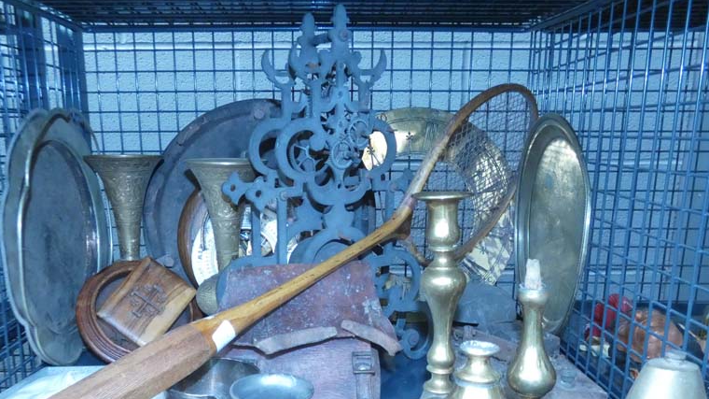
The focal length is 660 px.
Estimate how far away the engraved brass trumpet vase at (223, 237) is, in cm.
124.5
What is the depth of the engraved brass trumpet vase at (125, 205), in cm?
134.1
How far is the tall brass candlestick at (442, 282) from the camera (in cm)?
95.7
